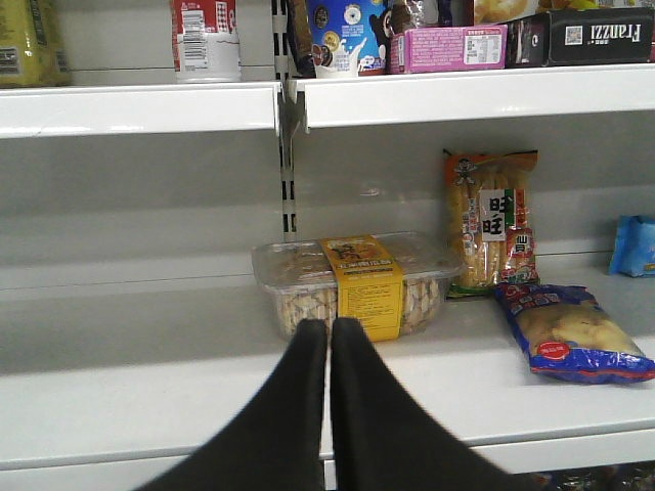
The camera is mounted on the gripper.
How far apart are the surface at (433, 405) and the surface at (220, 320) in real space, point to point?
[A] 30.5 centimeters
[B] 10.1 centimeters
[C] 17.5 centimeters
A
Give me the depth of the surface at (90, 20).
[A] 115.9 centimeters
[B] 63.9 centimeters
B
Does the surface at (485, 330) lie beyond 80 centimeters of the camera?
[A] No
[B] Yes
A
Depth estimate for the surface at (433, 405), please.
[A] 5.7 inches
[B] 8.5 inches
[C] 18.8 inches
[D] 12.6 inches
C
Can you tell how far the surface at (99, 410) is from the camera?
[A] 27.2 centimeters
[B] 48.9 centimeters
B
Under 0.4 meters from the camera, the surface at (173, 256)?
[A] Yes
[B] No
B
